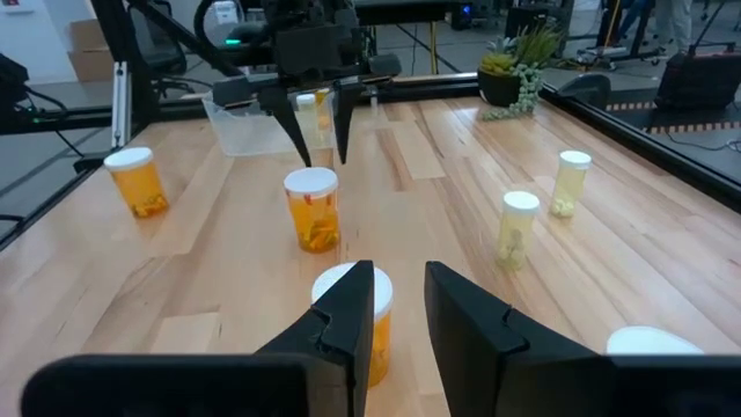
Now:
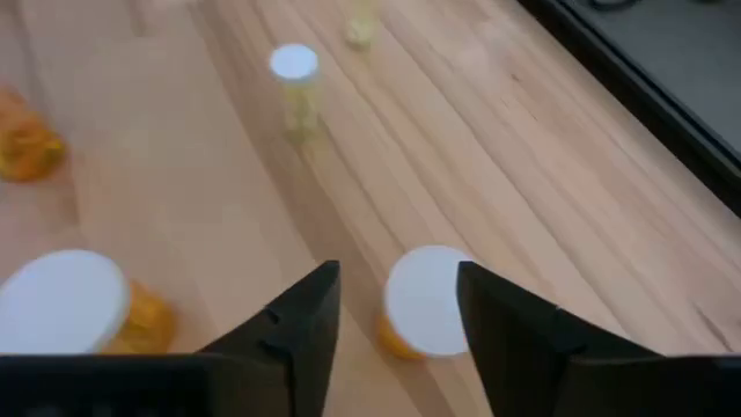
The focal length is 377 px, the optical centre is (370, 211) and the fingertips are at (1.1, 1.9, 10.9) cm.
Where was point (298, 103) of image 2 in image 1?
[511, 239]
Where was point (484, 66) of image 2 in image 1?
[692, 247]
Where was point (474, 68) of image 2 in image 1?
[681, 247]
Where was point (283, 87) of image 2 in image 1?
[504, 219]
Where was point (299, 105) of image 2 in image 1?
[512, 241]
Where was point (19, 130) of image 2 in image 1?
[321, 222]
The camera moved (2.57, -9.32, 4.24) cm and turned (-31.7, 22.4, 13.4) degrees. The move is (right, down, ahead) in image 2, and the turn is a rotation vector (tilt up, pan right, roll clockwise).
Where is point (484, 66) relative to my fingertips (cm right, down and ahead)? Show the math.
Match in image 1: (692, 247)
Lens distortion: small
Corrected for the turn = (692, 247) rotated by (31.7, -22.4, -13.4) degrees = (495, -17)
Parallax in y = -17 - 66 = -83 px
Pixels from centre = -17 - 211 = -228 px
Depth = (focal length * move down - pixels from centre * move ahead) / parallax = (377 * (-9.32) - (-228) * 4.24) / (-83) = (-3513.64 - (-966.72)) / (-83) = -2546.92 / (-83) = 30.7 cm
Right of the camera ≈ 9.4 cm
Down from the camera ≈ -11.9 cm
Offset = (right, down, depth) - fingertips = (9.4, -11.9, 30.7) - (1.1, 1.9, 10.9) = (8.3, -13.8, 19.8) cm
Would the fingertips close on that exact spot? no
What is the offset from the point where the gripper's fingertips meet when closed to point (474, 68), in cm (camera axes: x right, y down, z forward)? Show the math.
Match in image 1: (681, 247)
Lens distortion: small
Corrected for the turn = (681, 247) rotated by (31.7, -22.4, -13.4) degrees = (487, -15)
Parallax in y = -15 - 68 = -83 px
Pixels from centre = -15 - 211 = -226 px
Depth = (focal length * move down - pixels from centre * move ahead) / parallax = (377 * (-9.32) - (-226) * 4.24) / (-83) = (-3513.64 - (-958.24)) / (-83) = -2555.4 / (-83) = 30.8 cm
Right of the camera = (x - centre x) * depth / focal length = (474 - 370) * 30.8 / 377 = 8.5 cm
Down from the camera = (y - centre y) * depth / focal length = (68 - 211) * 30.8 / 377 = -11.7 cm
Offset = (right, down, depth) - fingertips = (8.5, -11.7, 30.8) - (1.1, 1.9, 10.9) = (7.4, -13.6, 19.9) cm
Would the fingertips close on that exact spot? no
